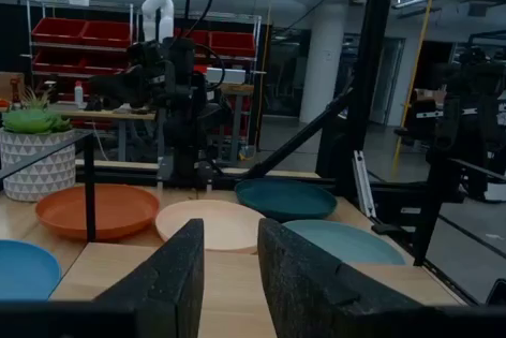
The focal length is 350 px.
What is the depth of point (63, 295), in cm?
31.6
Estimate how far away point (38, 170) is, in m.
0.618
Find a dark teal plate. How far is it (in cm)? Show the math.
Location: (286, 200)
Edge pixels: (237, 197), (336, 204)
Size in pixels = √((336 - 237)² + (204 - 197)²) = 99 px
Real size ≈ 19.6 cm
Distance from the camera = focal length × real size / size in pixels = 350 × 19.6 / 99 = 69.3 cm
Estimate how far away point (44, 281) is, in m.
0.379
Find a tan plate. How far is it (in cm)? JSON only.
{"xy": [229, 220], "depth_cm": 61.4}
